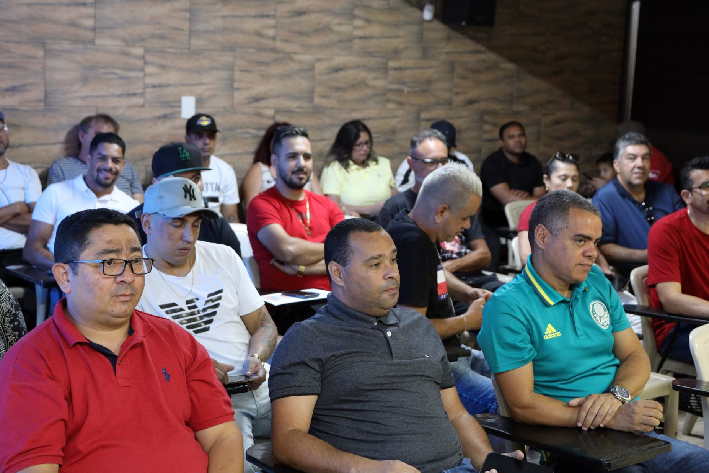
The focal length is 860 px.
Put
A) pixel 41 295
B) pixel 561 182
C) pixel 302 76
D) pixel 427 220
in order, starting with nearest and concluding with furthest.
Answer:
1. pixel 427 220
2. pixel 41 295
3. pixel 561 182
4. pixel 302 76

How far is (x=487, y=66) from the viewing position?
7742 mm

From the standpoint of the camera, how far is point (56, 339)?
6.25 feet

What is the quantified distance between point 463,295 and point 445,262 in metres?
0.76

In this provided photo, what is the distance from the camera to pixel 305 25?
661 centimetres

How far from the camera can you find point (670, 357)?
3816mm

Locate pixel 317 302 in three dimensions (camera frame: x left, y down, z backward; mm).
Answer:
(165, 290, -3783)

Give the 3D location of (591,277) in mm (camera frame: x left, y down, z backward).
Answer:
(-774, 135, -2815)

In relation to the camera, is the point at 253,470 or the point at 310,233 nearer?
the point at 253,470

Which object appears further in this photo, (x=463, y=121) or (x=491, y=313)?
(x=463, y=121)

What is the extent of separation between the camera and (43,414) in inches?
70.1

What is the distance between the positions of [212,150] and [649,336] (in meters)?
3.23

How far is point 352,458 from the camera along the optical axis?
79.3 inches

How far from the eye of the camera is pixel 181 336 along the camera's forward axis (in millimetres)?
2112

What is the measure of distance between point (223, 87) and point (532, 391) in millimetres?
4314

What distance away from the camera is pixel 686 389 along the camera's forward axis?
2695 millimetres

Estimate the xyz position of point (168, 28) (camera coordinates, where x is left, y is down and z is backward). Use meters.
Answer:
(1.29, -1.44, -5.97)

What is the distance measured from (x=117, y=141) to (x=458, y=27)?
12.1ft

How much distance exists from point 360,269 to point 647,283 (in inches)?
81.2

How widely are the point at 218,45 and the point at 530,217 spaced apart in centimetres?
398

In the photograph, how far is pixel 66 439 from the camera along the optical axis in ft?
6.03

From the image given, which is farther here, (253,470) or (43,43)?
(43,43)

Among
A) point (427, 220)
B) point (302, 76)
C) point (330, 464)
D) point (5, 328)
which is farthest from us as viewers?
point (302, 76)
